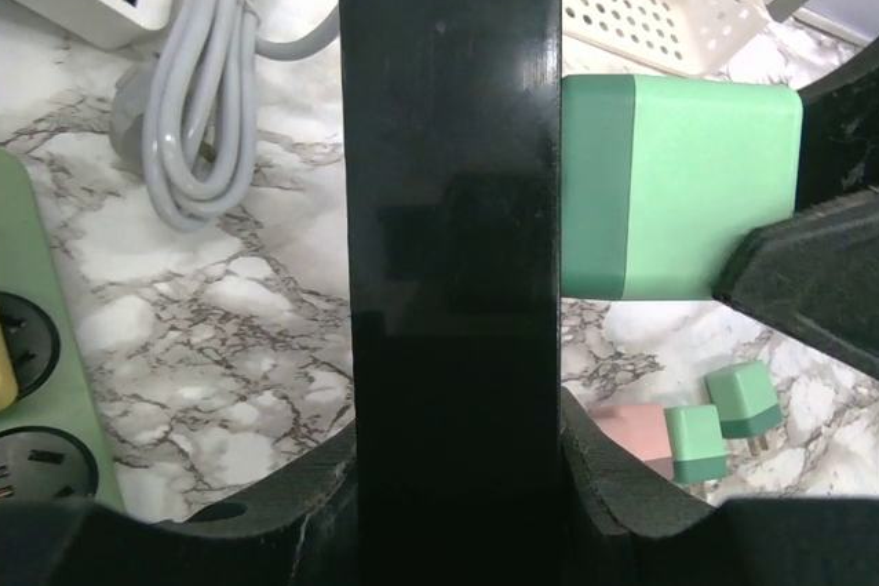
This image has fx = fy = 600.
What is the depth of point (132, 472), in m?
0.223
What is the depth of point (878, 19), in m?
0.661
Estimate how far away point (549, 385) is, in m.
0.091
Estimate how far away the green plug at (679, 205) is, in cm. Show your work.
Actual size ≈ 3.9 cm
Edges: (678, 298), (682, 79)
Size in the image = √((682 - 678)² + (298 - 79)²) = 219 px
Distance from the camera = focal length × actual size / size in the image = 600 × 3.9 / 219 = 10.7 cm
